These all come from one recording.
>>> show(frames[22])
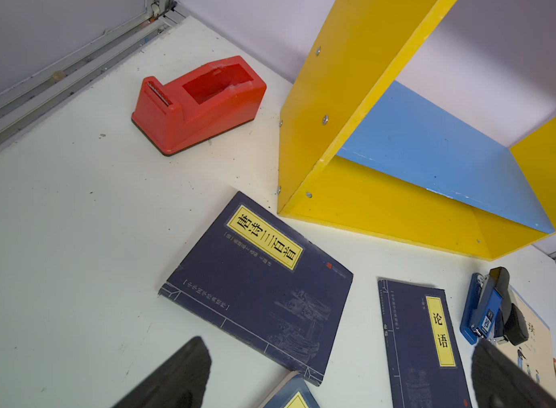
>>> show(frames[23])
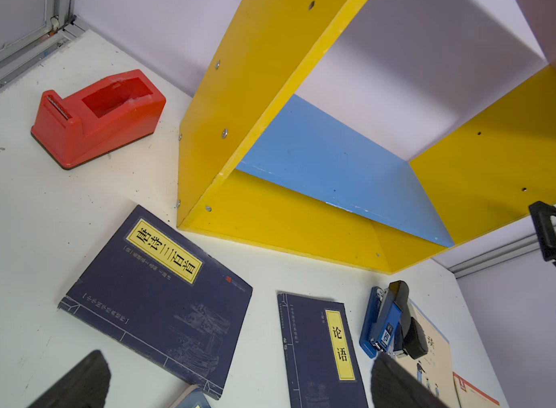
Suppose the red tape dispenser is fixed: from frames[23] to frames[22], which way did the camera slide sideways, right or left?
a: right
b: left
b: left

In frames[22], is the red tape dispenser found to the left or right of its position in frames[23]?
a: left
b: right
b: right

